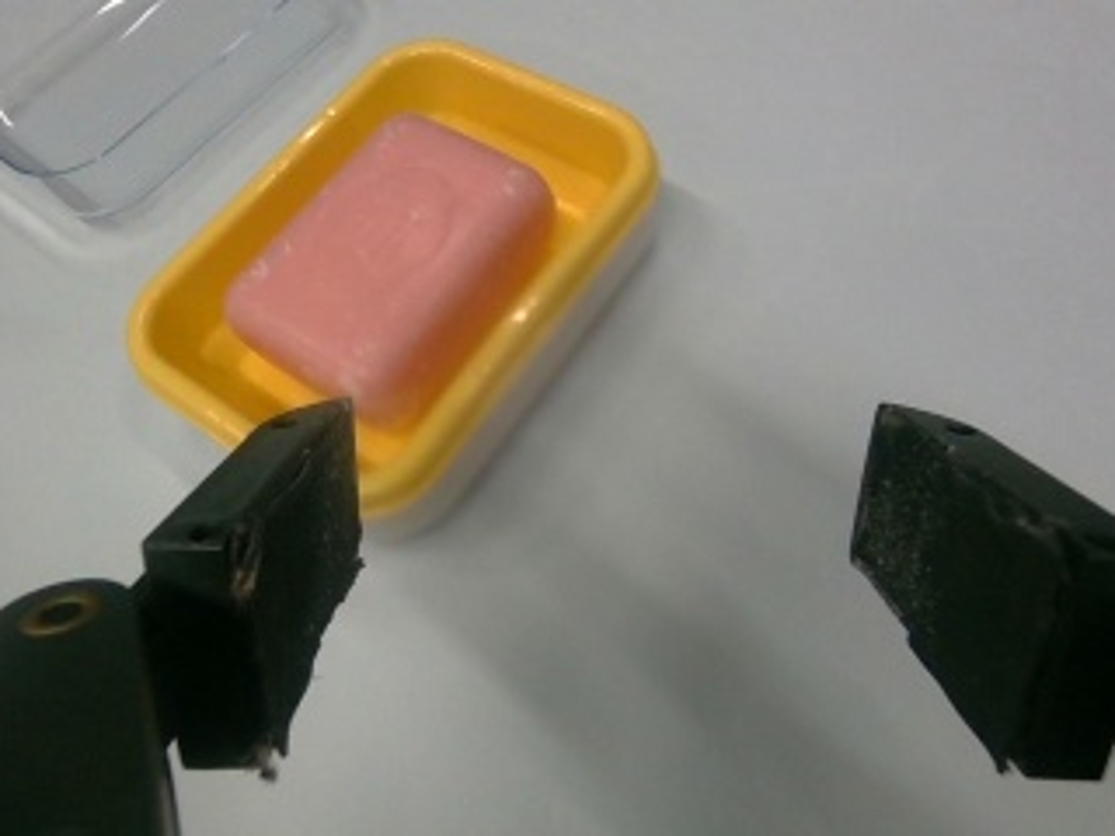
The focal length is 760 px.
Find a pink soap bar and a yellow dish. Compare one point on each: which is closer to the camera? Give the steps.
Pink soap bar: at (391, 269), depth ~ 18.0 cm
Yellow dish: at (552, 127), depth ~ 21.1 cm
Compare the depths: 18.0 < 21.1
Closer to the camera: pink soap bar
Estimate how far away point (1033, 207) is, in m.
0.216
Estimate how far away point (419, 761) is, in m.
0.173
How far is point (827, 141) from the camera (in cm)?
23.4
